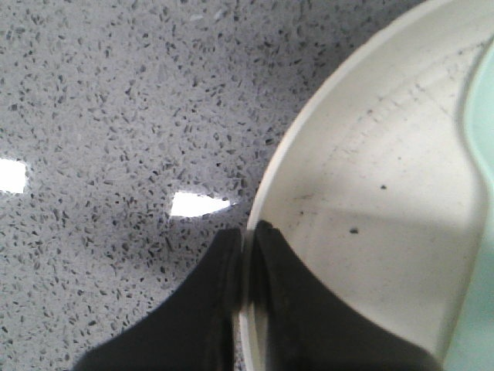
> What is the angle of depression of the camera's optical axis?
80°
